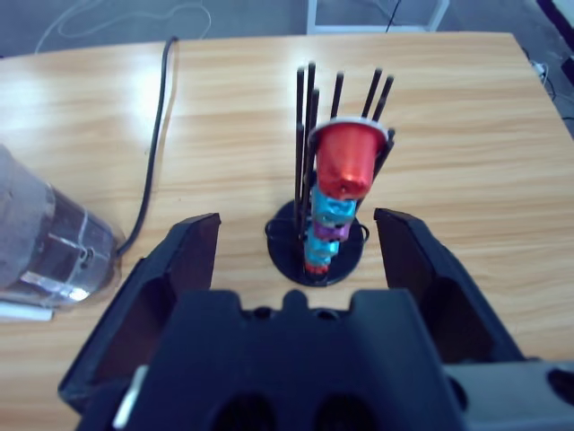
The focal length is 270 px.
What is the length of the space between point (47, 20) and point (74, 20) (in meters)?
0.212

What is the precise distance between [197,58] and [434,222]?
0.425m

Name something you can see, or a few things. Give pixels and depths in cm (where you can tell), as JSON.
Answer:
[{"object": "black wire capsule stand", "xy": [289, 250]}, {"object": "clear water tank", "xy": [44, 238]}, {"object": "black cable", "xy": [154, 144]}, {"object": "red capsule", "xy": [349, 159], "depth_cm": 11.1}]

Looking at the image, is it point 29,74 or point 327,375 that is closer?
point 327,375

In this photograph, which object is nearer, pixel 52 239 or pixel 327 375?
pixel 327 375

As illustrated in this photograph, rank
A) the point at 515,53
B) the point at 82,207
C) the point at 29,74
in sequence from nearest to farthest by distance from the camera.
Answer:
the point at 82,207 < the point at 29,74 < the point at 515,53

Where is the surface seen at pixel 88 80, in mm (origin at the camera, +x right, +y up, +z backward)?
(-315, 225, -399)

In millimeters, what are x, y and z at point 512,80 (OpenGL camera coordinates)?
(347, 235, -414)

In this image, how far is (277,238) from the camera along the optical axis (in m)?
0.303

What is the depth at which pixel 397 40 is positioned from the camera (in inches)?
17.36

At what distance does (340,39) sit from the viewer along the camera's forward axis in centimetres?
44.0

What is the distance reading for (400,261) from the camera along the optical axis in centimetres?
10.4

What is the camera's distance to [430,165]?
1.156 feet

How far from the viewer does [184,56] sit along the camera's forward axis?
1.377 feet

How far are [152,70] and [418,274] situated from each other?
48.5 cm

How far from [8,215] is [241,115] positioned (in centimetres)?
28.5

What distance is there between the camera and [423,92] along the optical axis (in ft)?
1.311

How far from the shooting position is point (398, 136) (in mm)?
370
